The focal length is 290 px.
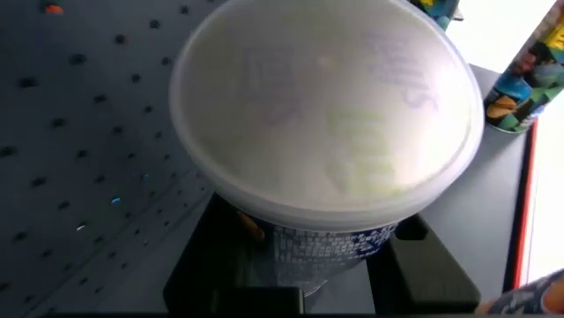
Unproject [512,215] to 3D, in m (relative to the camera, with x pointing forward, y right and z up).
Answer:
(0.296, 0.236, -0.054)

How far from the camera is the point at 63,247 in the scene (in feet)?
0.656

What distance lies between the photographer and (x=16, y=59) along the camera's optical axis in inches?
5.73

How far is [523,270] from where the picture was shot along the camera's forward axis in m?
0.259

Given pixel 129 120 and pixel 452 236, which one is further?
pixel 452 236

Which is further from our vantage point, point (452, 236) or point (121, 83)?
point (452, 236)

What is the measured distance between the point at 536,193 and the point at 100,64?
1.406 feet

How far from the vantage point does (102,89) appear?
0.184 meters

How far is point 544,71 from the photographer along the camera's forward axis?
330 mm

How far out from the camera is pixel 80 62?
16.8 cm

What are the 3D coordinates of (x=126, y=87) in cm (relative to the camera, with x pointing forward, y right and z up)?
(19.7, -10.8, 5.2)

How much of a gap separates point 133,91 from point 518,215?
0.376 meters

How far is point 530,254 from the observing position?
0.272 metres

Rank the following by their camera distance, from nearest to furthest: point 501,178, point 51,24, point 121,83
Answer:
1. point 51,24
2. point 121,83
3. point 501,178

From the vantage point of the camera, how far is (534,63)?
0.331 metres

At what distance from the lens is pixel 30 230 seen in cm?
17.8

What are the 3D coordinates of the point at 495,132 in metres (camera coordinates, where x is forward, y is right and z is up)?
(0.384, 0.283, 0.040)

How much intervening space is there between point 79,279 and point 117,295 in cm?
4.1

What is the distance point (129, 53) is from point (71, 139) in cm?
6.6

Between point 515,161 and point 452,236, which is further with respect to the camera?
point 515,161

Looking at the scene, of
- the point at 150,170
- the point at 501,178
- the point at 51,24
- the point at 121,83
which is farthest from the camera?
the point at 501,178

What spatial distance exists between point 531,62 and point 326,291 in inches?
13.69

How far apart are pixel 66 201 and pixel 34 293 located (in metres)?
0.066
